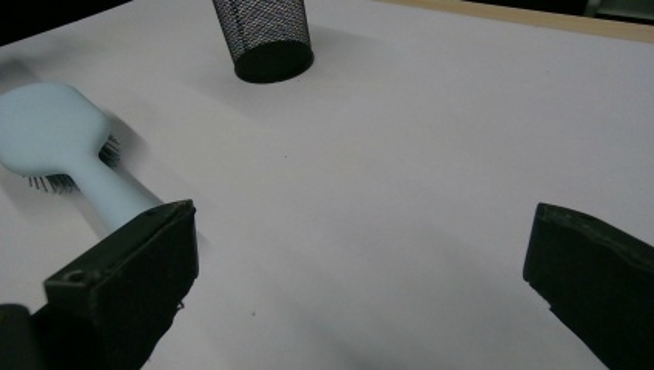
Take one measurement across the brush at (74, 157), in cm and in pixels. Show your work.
True size ≈ 7.2 cm
Edges: (51, 191), (105, 114)
Size in the image = √((105 - 51)² + (191 - 114)²) = 94 px
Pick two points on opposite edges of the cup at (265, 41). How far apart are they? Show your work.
True size ≈ 7.7 cm
Edges: (225, 41), (309, 41)
Size in the image = 309 - 225 = 84 px
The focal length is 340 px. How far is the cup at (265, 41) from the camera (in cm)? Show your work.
Depth = focal length × true size / size in the image = 340 × 7.7 / 84 = 31.2 cm
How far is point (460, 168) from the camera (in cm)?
21.3
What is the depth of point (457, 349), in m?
0.144
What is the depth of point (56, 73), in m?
0.401
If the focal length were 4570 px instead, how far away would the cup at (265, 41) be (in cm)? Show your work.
Depth = focal length × true size / size in the image = 4570 × 7.7 / 84 = 418.9 cm
